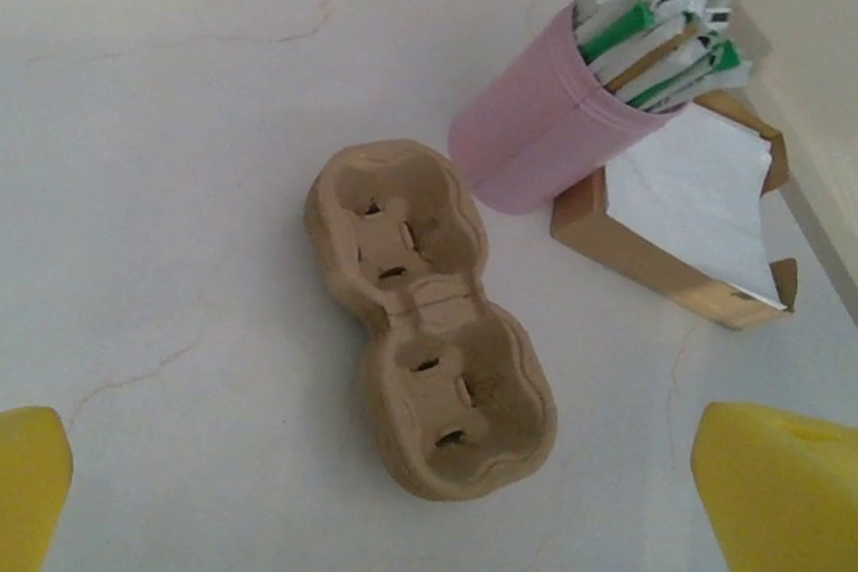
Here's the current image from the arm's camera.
### What's the distance to the brown box at [582, 227] from the camera position? No need to be exact. Spell it out.
four hundred ninety-seven millimetres

### How far forward is the pink cup, measured from the fingertips along where the gripper points? No need to be exact. Spell it out.
three hundred thirty-five millimetres

### How far sideways must you move the gripper to be aligned with the brown box at [582, 227]? No need to be exact. Spell it out.
right: one hundred sixty-five millimetres

### left or right for the pink cup
right

